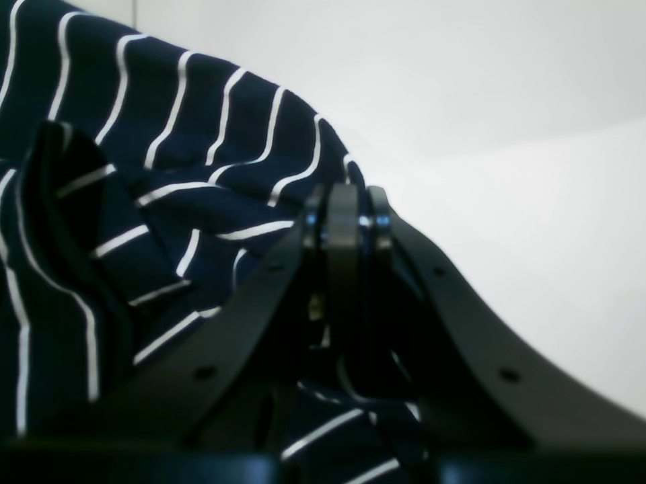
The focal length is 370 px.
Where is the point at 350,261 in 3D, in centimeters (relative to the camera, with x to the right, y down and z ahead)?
(0.7, 0.5, 9.3)

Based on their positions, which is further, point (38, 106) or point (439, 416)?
point (38, 106)

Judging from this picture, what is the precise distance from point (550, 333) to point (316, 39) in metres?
0.192

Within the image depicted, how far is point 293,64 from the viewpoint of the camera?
0.186 m

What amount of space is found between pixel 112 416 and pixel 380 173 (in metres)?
0.156

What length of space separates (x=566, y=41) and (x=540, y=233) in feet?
0.324

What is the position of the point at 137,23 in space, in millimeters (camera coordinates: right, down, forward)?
(-91, -108, 190)

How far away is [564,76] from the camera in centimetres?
17.7

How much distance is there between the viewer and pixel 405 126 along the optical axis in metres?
0.183

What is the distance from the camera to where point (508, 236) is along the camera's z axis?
18.2 cm

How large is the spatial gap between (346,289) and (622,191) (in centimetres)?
17.3

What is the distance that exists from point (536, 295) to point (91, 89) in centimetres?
23.1

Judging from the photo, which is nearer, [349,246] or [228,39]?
[349,246]

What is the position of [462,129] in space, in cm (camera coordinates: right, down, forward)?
(7.1, -5.7, 18.1)

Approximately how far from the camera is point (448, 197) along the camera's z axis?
0.183 meters

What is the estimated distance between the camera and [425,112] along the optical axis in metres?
0.182

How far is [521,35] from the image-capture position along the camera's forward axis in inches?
6.99

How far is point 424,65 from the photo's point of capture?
18.1 centimetres

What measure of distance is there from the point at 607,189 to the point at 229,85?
19.2 centimetres

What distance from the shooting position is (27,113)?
0.173m

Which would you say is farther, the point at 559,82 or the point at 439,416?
the point at 559,82
